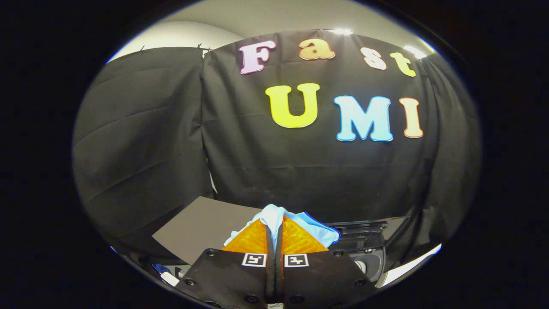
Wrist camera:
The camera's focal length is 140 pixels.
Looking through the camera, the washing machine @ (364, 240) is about 30 centimetres away.
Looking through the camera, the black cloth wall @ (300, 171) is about 93 centimetres away.
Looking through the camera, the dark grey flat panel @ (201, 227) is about 35 centimetres away.
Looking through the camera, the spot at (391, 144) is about 66 centimetres away.
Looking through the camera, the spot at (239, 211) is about 44 centimetres away.
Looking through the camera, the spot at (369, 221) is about 31 centimetres away.
